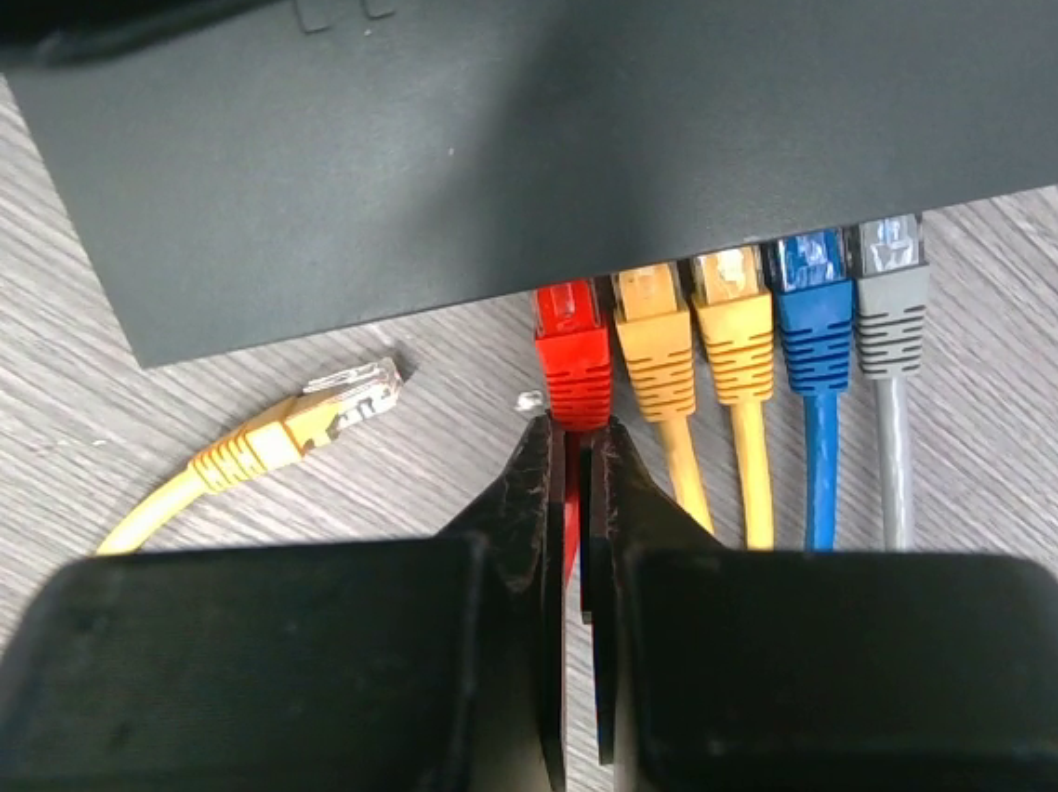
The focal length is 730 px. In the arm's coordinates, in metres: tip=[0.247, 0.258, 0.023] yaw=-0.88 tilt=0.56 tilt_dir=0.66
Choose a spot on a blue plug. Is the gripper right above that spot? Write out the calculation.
Blue plug: at (813, 320)
Going straight down, the gripper lands at: (584, 434)
Offset right in the image ≈ 0.041 m
Offset up in the image ≈ 0.028 m
Image right, in the arm's axes = (cos(yaw), sin(yaw)) = (cos(-0.88), sin(-0.88)) = (0.637, -0.771)
Image up, in the arm's axes = (-sin(yaw), cos(yaw)) = (0.771, 0.637)
Move = offset right * image right + offset up * image up = 0.041 * (0.637, -0.771) + 0.028 * (0.771, 0.637) = (0.048, -0.014) m
New position = tip + move = (0.247, 0.258) + (0.048, -0.014) = (0.295, 0.244) m
Length of the move = sqrt(0.048^2 + (-0.014)^2) = 0.050 m
Lined up (within 0.02 m)? 0.050 >= 0.02, so no
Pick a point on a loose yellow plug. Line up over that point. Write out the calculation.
Loose yellow plug: at (354, 395)
Going straight down, the gripper lands at: (584, 434)
Offset right in the image ≈ -0.045 m
Offset up in the image ≈ 0.010 m
Image right, in the arm's axes = (cos(yaw), sin(yaw)) = (cos(-0.88), sin(-0.88)) = (0.637, -0.771)
Image up, in the arm's axes = (-sin(yaw), cos(yaw)) = (0.771, 0.637)
Move = offset right * image right + offset up * image up = -0.045 * (0.637, -0.771) + 0.010 * (0.771, 0.637) = (-0.021, 0.041) m
New position = tip + move = (0.247, 0.258) + (-0.021, 0.041) = (0.226, 0.299) m
Length of the move = sqrt((-0.021)^2 + 0.041^2) = 0.046 m
Lined up already (within 0.02 m)? 0.046 >= 0.02, so no
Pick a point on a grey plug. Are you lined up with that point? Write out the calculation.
Grey plug: at (891, 302)
Going straight down, the gripper lands at: (584, 434)
Offset right in the image ≈ 0.055 m
Offset up in the image ≈ 0.031 m
Image right, in the arm's axes = (cos(yaw), sin(yaw)) = (cos(-0.88), sin(-0.88)) = (0.637, -0.771)
Image up, in the arm's axes = (-sin(yaw), cos(yaw)) = (0.771, 0.637)
Move = offset right * image right + offset up * image up = 0.055 * (0.637, -0.771) + 0.031 * (0.771, 0.637) = (0.059, -0.023) m
New position = tip + move = (0.247, 0.258) + (0.059, -0.023) = (0.306, 0.235) m
Length of the move = sqrt(0.059^2 + (-0.023)^2) = 0.063 m
Lined up (within 0.02 m)? 0.063 >= 0.02, so no
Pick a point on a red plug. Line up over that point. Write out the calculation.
Red plug: at (573, 348)
Going straight down, the gripper lands at: (584, 434)
Offset right in the image ≈ -0.002 m
Offset up in the image ≈ 0.023 m
Image right, in the arm's axes = (cos(yaw), sin(yaw)) = (cos(-0.88), sin(-0.88)) = (0.637, -0.771)
Image up, in the arm's axes = (-sin(yaw), cos(yaw)) = (0.771, 0.637)
Move = offset right * image right + offset up * image up = -0.002 * (0.637, -0.771) + 0.023 * (0.771, 0.637) = (0.016, 0.016) m
New position = tip + move = (0.247, 0.258) + (0.016, 0.016) = (0.263, 0.274) m
Length of the move = sqrt(0.016^2 + 0.016^2) = 0.023 m
Lined up already (within 0.02 m)? 0.023 >= 0.02, so no
